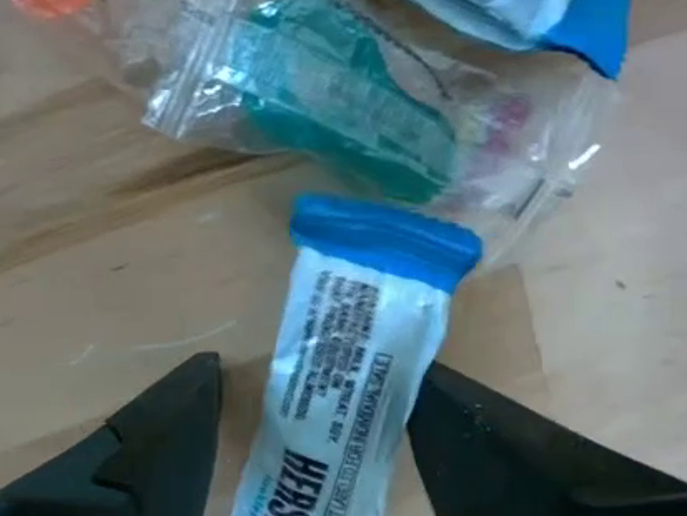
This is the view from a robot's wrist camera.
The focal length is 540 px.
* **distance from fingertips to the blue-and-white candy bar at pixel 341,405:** 16 mm
